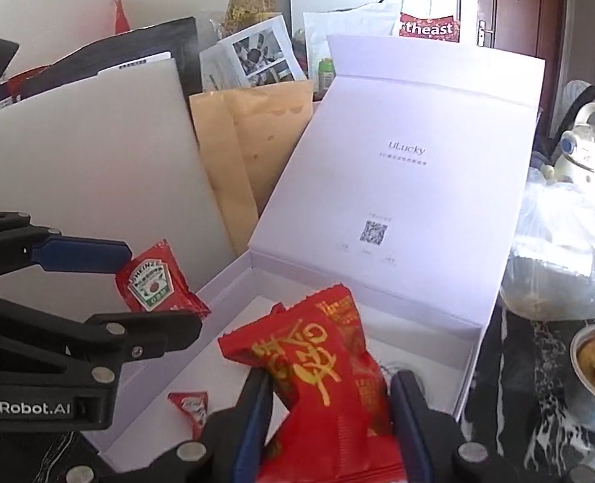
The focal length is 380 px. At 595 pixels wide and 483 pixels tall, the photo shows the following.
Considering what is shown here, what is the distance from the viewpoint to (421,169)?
325mm

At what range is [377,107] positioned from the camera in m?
0.371

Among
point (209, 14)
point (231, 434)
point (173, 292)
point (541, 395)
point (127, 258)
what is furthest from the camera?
point (209, 14)

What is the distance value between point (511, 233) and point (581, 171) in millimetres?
223

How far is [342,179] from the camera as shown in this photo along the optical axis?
350 mm

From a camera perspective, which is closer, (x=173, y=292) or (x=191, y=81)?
(x=173, y=292)

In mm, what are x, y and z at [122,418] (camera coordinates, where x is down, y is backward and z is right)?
(135, -256, -142)

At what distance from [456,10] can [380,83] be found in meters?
0.689

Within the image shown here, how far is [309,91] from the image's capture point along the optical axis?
0.379 meters

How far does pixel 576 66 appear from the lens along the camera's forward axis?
251.3 cm

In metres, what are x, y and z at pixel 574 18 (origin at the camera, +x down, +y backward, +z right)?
(-2.139, -2.355, 2.424)

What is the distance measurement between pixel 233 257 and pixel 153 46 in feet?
0.820

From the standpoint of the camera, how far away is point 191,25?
1.131 feet

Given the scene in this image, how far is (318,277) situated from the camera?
329mm

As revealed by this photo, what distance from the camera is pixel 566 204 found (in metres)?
0.302

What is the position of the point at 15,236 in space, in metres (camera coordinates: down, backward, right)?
(-0.006, -0.148, -0.136)

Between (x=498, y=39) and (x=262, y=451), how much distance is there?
13.496 ft

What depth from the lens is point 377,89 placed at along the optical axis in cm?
38.1

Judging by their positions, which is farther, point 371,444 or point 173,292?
point 173,292

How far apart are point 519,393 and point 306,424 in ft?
0.856

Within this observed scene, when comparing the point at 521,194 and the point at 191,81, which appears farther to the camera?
the point at 191,81

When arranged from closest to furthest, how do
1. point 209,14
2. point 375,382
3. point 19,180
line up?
1. point 375,382
2. point 19,180
3. point 209,14

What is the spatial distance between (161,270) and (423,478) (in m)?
0.161
